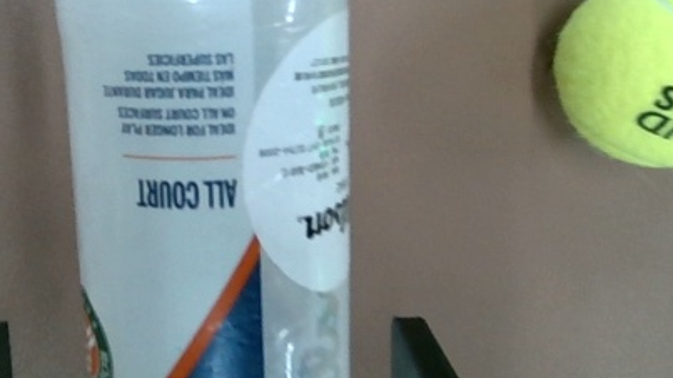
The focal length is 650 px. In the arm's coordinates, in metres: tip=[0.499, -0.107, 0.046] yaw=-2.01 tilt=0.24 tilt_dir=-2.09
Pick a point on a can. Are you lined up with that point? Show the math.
Can: pixel (206, 109)
Where the gripper would land: (201, 330)
Gap right in the image ≈ 0.000 m
Gap up in the image ≈ 0.059 m
Image right, in the arm's axes = (cos(yaw), sin(yaw)) = (cos(-2.01), sin(-2.01)) = (-0.425, -0.905)
Image up, in the arm's axes = (-sin(yaw), cos(yaw)) = (0.905, -0.425)
Move = gap right × image right + gap up × image up = 0.000 × (-0.425, -0.905) + 0.059 × (0.905, -0.425) = (0.053, -0.025) m
New position = tip + move = (0.499, -0.107) + (0.053, -0.025) = (0.552, -0.132) m
Distance to move = √(0.053² + (-0.025)²) = 0.059 m
Lined up (within 0.02 m)? 0.059 ≥ 0.02, so no
